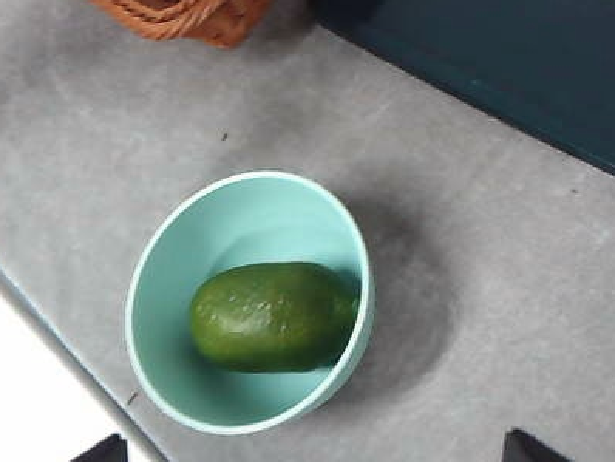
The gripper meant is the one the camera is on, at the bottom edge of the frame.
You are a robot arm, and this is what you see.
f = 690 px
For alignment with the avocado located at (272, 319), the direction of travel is left.
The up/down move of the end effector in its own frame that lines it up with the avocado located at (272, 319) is 5.1 centimetres down.
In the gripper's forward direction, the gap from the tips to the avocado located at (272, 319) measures 17.3 centimetres.
